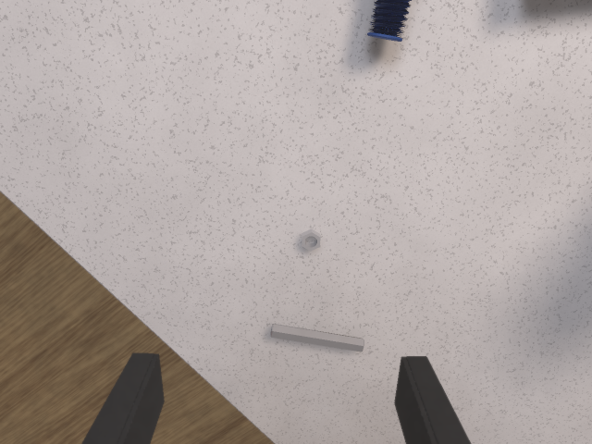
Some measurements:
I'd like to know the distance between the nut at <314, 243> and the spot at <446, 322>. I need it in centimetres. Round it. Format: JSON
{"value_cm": 9}
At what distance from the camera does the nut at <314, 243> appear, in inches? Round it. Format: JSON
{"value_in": 9}
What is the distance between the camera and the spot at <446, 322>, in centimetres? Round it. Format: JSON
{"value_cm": 26}
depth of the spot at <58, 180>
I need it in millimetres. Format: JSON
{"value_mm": 230}
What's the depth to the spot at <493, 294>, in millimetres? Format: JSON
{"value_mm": 256}
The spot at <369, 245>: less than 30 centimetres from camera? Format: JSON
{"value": true}
